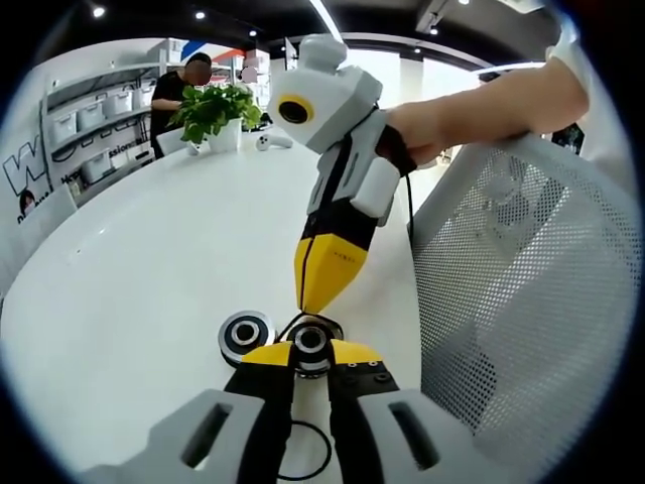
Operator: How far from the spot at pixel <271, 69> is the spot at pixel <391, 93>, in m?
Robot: 3.190 m
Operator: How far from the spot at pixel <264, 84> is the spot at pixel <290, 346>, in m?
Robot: 5.073 m
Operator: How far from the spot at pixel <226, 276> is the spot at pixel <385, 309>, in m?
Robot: 0.155 m
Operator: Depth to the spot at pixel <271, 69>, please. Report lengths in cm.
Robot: 413.2 cm
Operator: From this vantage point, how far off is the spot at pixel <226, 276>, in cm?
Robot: 20.1 cm
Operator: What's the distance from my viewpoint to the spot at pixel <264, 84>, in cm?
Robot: 355.3 cm
